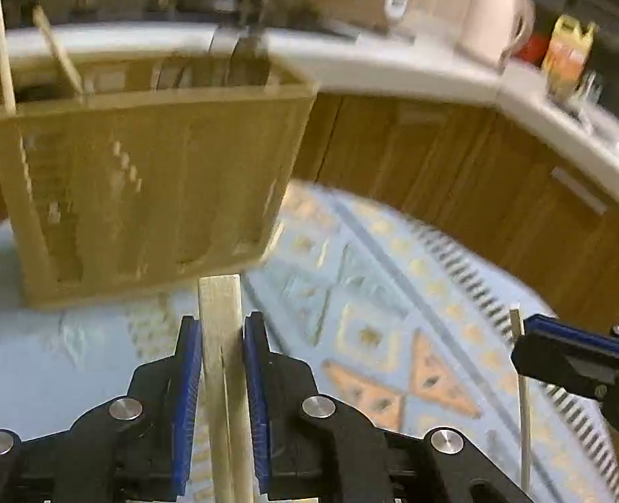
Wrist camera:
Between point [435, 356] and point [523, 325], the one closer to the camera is point [523, 325].
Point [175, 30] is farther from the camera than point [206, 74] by six inches.
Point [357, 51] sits twenty-one inches from the camera.
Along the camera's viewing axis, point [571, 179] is twenty-eight inches out.
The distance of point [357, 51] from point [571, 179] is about twenty inches.
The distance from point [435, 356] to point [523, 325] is six inches.
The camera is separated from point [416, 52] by twenty-eight inches.
